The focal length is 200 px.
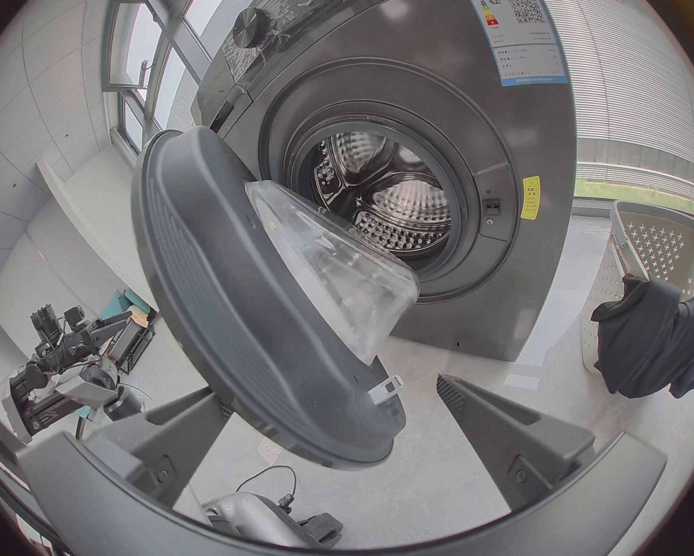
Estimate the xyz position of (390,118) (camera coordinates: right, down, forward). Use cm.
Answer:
(5.1, -18.0, 19.1)

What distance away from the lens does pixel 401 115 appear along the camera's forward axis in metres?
0.183

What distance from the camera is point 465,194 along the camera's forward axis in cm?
22.1

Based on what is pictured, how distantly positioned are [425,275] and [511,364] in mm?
394

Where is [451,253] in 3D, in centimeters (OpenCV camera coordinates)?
(16.2, -3.7, 29.7)

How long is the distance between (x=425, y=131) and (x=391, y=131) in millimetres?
39

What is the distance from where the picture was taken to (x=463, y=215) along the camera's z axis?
0.240 meters

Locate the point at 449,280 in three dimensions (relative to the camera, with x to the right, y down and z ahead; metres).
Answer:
(0.183, 0.005, 0.345)

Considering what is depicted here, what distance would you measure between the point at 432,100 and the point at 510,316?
0.372 m

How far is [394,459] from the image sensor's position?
411 millimetres

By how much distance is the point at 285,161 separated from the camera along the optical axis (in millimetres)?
315

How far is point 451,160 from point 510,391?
0.556 metres

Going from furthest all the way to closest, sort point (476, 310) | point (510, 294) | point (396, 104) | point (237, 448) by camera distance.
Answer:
point (237, 448)
point (476, 310)
point (510, 294)
point (396, 104)

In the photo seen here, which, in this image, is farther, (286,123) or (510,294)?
(510,294)

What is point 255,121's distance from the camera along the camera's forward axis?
260mm

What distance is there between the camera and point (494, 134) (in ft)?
0.490

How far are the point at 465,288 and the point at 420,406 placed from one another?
36.0 centimetres

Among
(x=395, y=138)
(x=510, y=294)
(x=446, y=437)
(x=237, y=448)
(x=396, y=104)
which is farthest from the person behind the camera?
(x=237, y=448)

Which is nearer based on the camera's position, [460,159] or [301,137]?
[460,159]

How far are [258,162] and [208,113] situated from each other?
5.86 inches

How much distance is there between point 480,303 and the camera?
34.0 cm

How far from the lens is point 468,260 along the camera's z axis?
29.1cm
